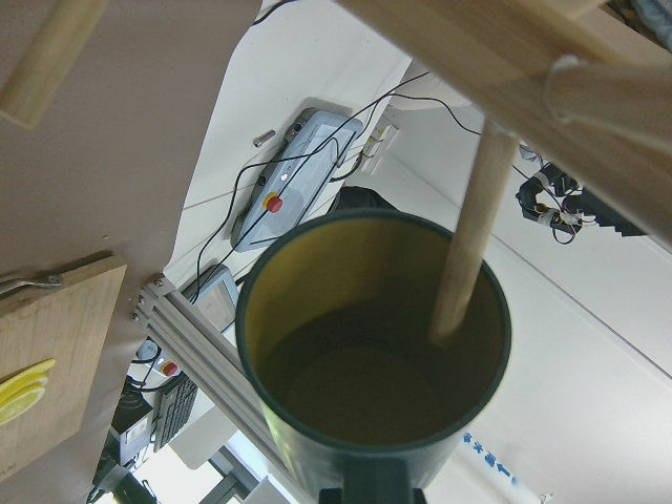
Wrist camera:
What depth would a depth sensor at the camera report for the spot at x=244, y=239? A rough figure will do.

872mm

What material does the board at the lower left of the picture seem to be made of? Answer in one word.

Wood

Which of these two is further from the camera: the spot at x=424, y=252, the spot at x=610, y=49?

the spot at x=424, y=252

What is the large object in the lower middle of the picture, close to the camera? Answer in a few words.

A cup

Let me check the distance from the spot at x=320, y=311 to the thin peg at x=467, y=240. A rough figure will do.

69mm

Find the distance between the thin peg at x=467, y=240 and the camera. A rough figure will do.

133mm

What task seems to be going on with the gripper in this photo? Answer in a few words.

Hanging a cup on a rack

